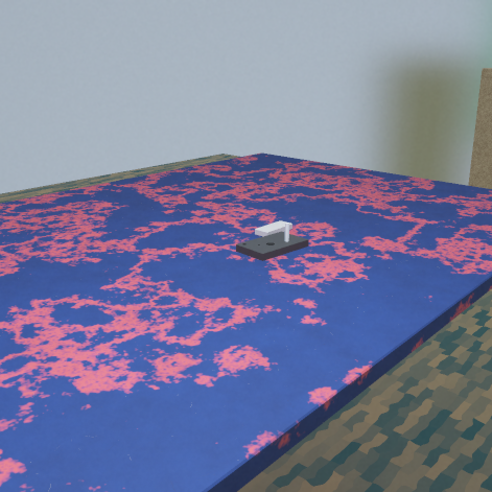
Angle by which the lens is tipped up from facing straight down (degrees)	71°
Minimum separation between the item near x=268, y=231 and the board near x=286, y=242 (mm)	19mm
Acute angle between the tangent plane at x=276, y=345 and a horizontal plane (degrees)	0°
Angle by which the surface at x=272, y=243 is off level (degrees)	0°
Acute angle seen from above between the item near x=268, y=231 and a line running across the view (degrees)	48°
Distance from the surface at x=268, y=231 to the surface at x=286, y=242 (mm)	86mm
